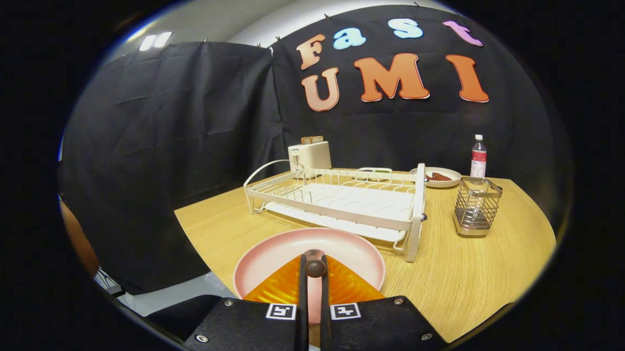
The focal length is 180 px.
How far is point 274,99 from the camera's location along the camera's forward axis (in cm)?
110.4

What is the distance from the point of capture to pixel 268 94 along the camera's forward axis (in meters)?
1.08

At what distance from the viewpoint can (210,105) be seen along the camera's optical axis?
82.6 centimetres

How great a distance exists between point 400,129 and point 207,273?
160.4cm

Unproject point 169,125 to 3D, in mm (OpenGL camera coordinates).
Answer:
(-757, 323, -673)

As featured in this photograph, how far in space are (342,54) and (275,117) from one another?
644 millimetres

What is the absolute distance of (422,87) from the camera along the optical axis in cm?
56.9

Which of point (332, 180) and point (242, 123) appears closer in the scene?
point (332, 180)

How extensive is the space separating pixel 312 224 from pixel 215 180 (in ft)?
2.64

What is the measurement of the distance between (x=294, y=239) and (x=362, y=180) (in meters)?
0.42

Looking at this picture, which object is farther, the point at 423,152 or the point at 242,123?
the point at 242,123

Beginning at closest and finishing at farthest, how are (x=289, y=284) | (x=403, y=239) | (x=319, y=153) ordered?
(x=289, y=284) → (x=403, y=239) → (x=319, y=153)

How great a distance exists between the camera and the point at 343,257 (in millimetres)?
216

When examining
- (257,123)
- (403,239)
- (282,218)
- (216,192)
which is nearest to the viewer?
(403,239)

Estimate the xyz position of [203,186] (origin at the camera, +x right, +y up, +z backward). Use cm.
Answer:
(-61.4, -6.4, -86.3)

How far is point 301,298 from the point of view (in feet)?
0.25

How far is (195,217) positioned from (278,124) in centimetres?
88.4

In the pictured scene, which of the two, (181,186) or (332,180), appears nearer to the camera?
(332,180)

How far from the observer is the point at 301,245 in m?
0.26

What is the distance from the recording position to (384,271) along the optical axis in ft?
0.52

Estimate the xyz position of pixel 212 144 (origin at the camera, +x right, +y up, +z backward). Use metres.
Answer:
(-0.562, 0.210, -0.871)

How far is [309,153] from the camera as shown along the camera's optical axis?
2.219ft

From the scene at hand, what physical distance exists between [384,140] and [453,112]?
379 millimetres
